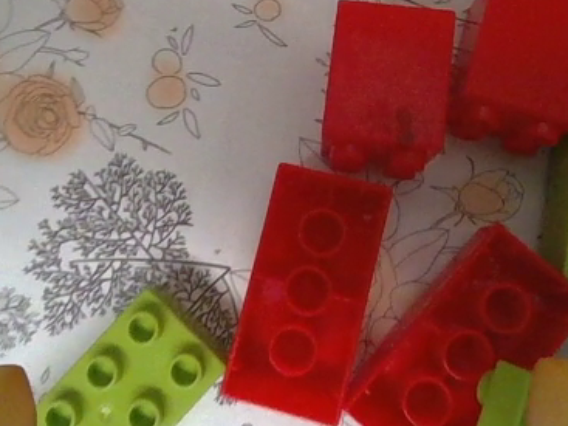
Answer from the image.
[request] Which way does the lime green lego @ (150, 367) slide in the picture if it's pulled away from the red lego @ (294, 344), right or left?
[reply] Left.
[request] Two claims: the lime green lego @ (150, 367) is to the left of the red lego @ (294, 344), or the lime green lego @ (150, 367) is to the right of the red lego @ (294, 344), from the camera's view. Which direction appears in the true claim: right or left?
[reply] Left.
